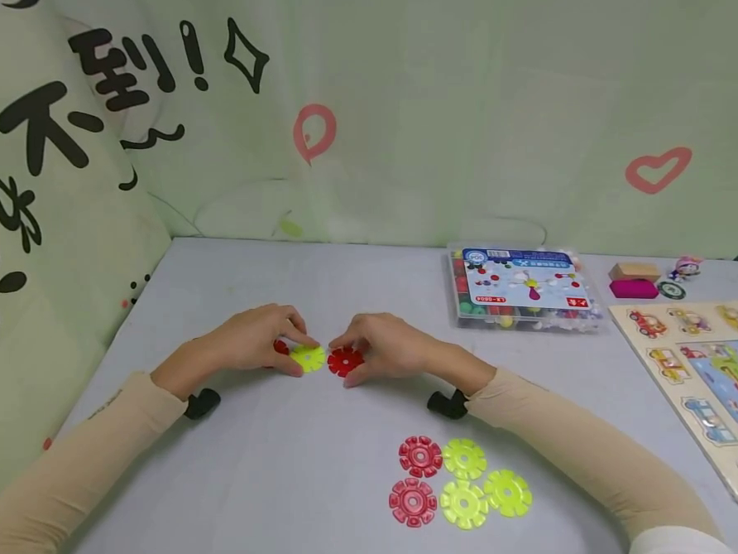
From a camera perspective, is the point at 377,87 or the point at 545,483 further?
the point at 377,87

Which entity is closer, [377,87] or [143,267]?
[377,87]

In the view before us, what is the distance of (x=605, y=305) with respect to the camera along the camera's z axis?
1.960 feet

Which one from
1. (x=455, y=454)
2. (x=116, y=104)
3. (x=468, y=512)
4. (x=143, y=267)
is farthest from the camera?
(x=143, y=267)

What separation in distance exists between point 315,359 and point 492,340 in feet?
0.817

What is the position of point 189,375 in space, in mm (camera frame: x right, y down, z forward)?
(-186, 113, 412)

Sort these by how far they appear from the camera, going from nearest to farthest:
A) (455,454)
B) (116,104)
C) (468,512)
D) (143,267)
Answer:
(468,512) < (455,454) < (116,104) < (143,267)

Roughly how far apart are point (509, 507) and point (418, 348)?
200 millimetres

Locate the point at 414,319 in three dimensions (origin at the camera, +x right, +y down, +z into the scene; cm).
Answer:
(6.7, 7.0, 60.2)

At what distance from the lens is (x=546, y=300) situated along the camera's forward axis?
22.84 inches

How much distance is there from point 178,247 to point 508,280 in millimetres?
544

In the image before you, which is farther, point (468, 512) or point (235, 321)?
point (235, 321)

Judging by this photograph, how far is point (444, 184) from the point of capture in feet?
1.979

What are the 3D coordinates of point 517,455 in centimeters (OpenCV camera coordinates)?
(16.7, 22.3, 46.0)

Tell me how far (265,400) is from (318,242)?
323 mm

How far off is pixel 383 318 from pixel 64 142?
0.436 m

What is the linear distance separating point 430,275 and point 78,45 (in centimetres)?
56.8

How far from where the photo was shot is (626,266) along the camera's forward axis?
656mm

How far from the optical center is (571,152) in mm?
564

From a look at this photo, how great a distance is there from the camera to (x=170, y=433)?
0.451 meters

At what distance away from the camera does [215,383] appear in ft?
1.594

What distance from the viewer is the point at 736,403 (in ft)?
1.691

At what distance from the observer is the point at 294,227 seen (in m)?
0.688
